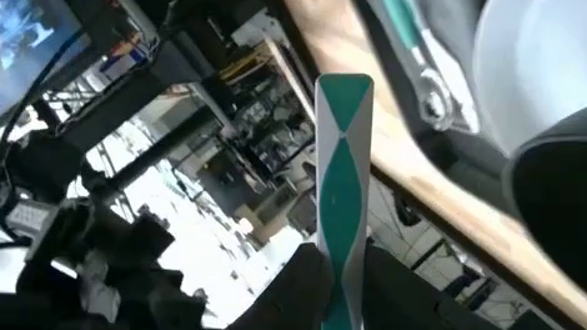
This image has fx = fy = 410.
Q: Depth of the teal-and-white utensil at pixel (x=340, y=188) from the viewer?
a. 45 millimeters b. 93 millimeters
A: b
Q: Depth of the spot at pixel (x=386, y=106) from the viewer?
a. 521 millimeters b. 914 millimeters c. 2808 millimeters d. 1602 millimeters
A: a
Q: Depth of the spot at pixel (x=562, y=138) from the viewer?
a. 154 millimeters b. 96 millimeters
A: a
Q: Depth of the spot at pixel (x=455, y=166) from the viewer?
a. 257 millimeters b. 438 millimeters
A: b
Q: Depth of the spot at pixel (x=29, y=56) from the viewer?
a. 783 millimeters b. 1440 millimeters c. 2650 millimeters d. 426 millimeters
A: a
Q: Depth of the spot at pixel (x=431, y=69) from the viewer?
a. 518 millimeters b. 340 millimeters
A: b
